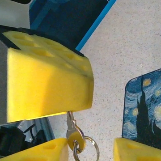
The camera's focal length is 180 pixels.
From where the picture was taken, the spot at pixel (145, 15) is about 473 millimetres away.
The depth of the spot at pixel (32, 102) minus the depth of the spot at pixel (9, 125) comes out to -393 millimetres.
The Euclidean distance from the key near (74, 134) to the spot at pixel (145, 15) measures 470 millimetres.
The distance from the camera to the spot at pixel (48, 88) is 78 millimetres.
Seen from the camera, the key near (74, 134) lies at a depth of 94 millimetres.
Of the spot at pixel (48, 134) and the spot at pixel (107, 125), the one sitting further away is the spot at pixel (48, 134).
